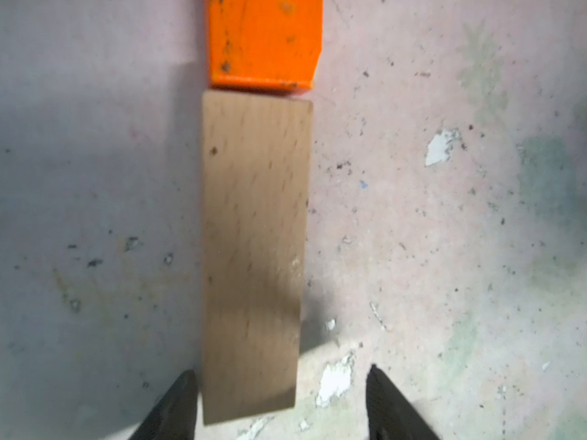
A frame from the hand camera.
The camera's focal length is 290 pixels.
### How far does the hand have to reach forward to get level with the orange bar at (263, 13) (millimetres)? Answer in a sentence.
Ignoring sideways offset, the orange bar at (263, 13) is ahead of the fingertips along the tool axis by 17 mm.

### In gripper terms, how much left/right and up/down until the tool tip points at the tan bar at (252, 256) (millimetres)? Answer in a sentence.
For the TCP to aim directly at the tan bar at (252, 256), the required in-plane correction is 8 mm left and 43 mm up.

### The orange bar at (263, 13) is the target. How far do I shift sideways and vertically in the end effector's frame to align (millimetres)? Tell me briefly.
You'd move 4 mm left and 96 mm up.

